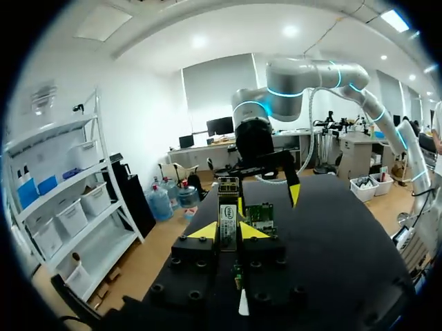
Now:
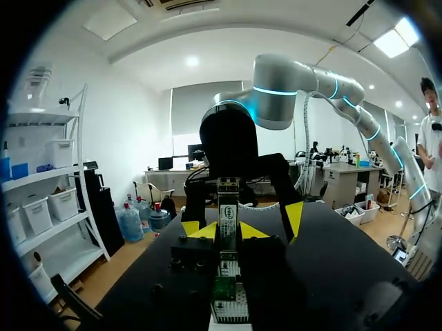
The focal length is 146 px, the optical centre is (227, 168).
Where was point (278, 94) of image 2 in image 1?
[288, 96]
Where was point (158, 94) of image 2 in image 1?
[168, 75]
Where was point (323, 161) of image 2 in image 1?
[339, 131]
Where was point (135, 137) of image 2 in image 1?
[153, 121]
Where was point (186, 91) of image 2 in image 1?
[197, 69]
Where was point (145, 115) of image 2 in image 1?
[159, 99]
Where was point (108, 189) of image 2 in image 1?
[135, 176]
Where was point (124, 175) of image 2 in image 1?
[148, 159]
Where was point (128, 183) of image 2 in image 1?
[152, 165]
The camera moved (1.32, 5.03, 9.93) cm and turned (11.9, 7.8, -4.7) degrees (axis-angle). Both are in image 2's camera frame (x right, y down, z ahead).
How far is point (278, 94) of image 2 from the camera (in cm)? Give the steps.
In image 1: (288, 96)
Lens distortion: too large to triangulate
Depth by eye ≈ 23.9 cm
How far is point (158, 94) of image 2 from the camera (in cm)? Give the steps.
In image 1: (168, 75)
Lens distortion: too large to triangulate
Depth by eye ≈ 280.8 cm
